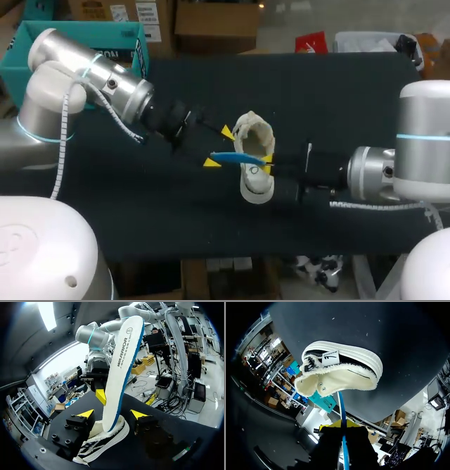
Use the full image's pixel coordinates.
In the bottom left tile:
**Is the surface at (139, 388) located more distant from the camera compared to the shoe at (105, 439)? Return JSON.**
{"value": true}

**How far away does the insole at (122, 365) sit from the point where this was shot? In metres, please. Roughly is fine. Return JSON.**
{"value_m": 0.11}

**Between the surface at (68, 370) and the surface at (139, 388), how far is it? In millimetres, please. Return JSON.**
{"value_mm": 4202}

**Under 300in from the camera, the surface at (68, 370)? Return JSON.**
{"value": true}

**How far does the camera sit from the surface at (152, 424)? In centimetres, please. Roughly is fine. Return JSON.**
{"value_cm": 7}

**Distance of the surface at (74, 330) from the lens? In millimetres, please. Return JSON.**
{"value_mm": 2780}

